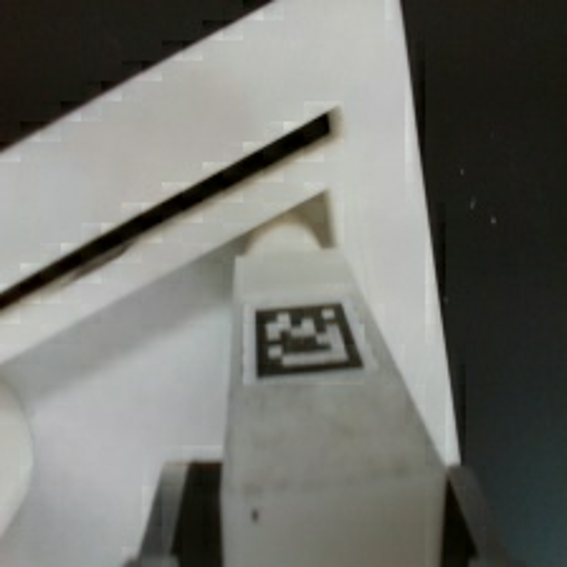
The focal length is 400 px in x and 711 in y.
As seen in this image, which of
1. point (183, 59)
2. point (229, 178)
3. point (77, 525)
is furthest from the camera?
point (77, 525)

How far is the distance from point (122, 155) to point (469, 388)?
13.6 cm

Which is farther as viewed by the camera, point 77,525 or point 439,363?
point 77,525

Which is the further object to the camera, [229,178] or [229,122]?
[229,178]

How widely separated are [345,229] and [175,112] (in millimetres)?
53

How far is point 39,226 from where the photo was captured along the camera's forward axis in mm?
118

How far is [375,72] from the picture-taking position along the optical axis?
117mm

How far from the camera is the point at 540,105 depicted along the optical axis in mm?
149

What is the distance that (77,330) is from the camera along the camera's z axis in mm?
148

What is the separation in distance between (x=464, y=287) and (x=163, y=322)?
0.379 ft

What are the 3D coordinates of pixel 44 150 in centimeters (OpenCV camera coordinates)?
(-7.0, -2.1, 11.5)

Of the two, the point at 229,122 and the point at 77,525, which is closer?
the point at 229,122

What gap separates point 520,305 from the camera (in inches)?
6.22

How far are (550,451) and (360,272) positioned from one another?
0.10 m

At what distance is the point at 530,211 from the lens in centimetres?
15.3

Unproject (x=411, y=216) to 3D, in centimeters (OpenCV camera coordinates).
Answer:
(3.8, -1.1, 12.2)

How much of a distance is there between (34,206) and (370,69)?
0.10m

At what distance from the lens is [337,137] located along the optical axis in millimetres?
119

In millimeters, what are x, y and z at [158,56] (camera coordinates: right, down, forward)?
(-45, -44, 140)

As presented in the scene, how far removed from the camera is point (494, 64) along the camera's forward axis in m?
0.15

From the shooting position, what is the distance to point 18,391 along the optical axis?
150mm

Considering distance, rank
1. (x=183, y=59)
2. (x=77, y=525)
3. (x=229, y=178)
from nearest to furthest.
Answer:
(x=183, y=59), (x=229, y=178), (x=77, y=525)

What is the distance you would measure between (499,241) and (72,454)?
0.561ft
